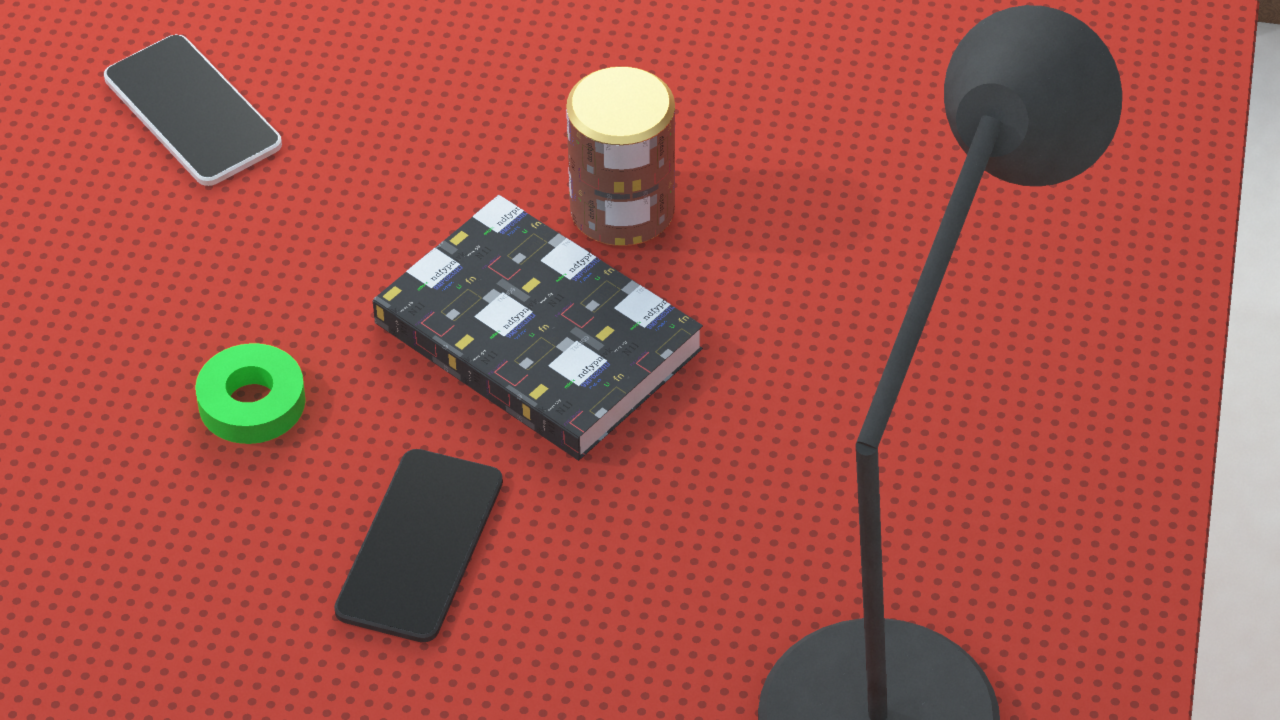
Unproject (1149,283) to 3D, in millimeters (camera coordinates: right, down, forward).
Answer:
(352, -53, 2270)

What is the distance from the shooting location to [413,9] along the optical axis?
2452 millimetres

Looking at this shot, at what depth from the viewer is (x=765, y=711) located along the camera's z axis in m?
2.02

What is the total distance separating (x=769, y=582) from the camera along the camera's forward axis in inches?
82.95

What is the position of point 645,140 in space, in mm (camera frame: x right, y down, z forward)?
(4, -148, 2216)

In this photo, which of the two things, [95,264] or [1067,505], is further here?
[95,264]

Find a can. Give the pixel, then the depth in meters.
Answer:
(621, 155), 2.221 meters

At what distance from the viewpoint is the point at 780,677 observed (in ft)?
6.68

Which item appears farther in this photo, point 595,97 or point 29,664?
point 595,97

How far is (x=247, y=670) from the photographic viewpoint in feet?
6.78

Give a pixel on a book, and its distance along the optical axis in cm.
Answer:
[538,326], 221.6 cm

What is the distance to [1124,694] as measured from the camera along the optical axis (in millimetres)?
2049

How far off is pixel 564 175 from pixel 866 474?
0.65 metres

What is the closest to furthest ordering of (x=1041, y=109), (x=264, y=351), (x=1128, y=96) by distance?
(x=1041, y=109) → (x=264, y=351) → (x=1128, y=96)

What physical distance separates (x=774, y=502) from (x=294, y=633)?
1.064 ft

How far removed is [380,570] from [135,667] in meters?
0.17

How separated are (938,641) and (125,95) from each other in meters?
0.75

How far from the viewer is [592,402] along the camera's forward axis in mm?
2173

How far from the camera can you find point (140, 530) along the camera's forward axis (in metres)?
2.14
